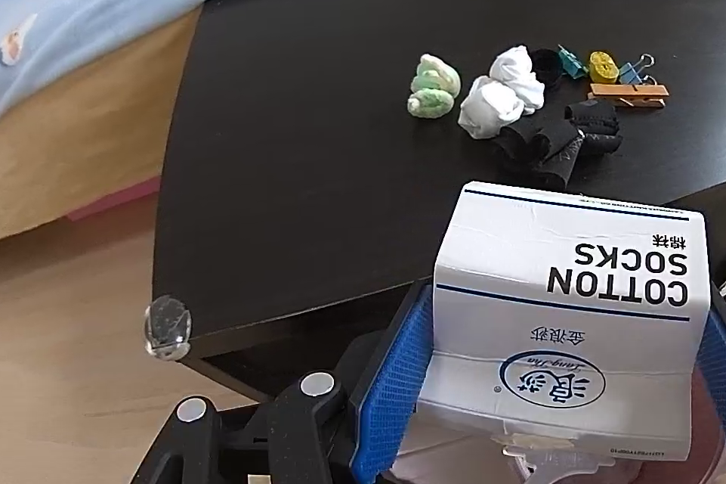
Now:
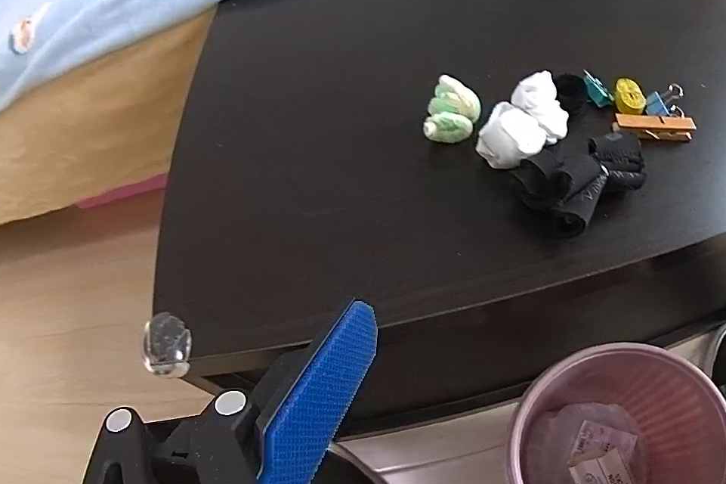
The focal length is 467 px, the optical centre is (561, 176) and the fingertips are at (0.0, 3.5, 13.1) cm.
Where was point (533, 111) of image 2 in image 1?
[511, 82]
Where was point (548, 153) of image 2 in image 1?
[526, 120]
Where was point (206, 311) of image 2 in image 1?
[205, 293]
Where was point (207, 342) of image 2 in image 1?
[205, 324]
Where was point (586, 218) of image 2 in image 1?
[565, 178]
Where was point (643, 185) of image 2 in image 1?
[619, 147]
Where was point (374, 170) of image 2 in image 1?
[362, 149]
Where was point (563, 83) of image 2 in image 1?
[539, 57]
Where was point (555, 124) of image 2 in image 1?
[532, 94]
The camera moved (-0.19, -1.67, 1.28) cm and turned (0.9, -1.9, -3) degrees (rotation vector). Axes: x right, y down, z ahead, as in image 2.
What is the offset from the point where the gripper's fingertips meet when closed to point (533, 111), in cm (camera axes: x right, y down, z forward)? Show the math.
Same point in image 1: (511, 82)
Lens distortion: small
With the camera's turn undone = (511, 82) rotated by (-0.9, 1.9, 3) degrees = (531, 88)
Parallax in y = 88 - 111 = -23 px
Pixels from centre = 88 - 176 = -88 px
Depth = (focal length · move down - pixels from centre · move ahead) / parallax = (467 · (-1.67) - (-88) · 1.28) / (-23) = (-779.89 - (-112.64)) / (-23) = -667.25 / (-23) = 29.0 cm
Right of the camera = (x - centre x) · depth / focal length = (533 - 561) · 29.0 / 467 = -1.7 cm
Down from the camera = (y - centre y) · depth / focal length = (111 - 176) · 29.0 / 467 = -4.0 cm
From the fingertips = (right, down, depth) - fingertips = (-1.7, -4.0, 29.0) - (0.0, 3.5, 13.1) = (-1.7, -7.5, 15.9) cm
Between the fingers? no
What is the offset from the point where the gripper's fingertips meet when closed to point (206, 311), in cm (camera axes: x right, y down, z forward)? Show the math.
Same point in image 1: (205, 293)
Lens distortion: too large to triangulate
Depth by eye ≈ 20.2 cm
Right of the camera ≈ -20.4 cm
Down from the camera ≈ 7.8 cm
From the fingertips = (right, down, depth) - fingertips = (-20.4, 7.8, 20.2) - (0.0, 3.5, 13.1) = (-20.4, 4.3, 7.1) cm
Between the fingers? no
